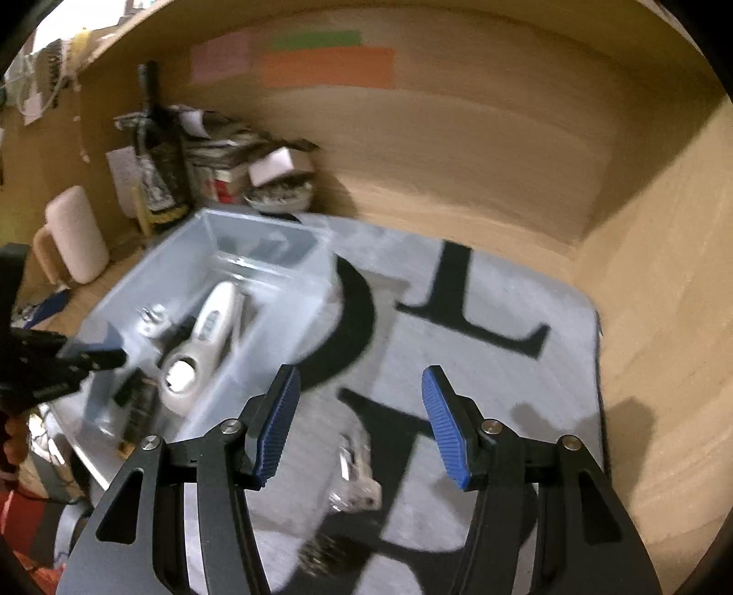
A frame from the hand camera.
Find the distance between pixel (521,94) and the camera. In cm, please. 23.7cm
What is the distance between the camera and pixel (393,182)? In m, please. 0.391m
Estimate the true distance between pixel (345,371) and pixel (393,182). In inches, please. 11.5in
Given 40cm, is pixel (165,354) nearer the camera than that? Yes
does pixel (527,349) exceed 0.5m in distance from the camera No
